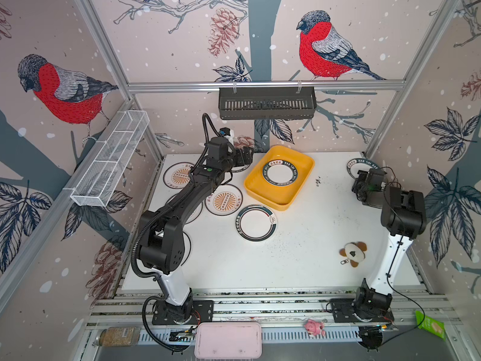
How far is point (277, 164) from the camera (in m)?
1.159
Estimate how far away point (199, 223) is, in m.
0.958
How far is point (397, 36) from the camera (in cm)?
82.8
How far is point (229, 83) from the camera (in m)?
0.952
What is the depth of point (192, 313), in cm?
73.5
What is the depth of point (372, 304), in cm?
65.0
